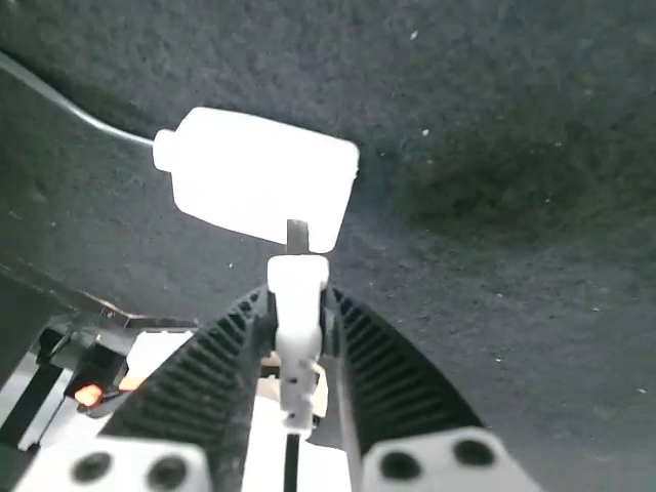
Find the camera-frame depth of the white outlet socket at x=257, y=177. Approximately 5.0 in.
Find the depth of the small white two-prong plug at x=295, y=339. Approximately 4.9 in.
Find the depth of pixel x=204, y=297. Approximately 8.2 in.
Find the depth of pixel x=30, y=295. Approximately 9.0 in.
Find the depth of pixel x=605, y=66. Approximately 4.0 in.
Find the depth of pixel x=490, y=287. Approximately 6.5 in.
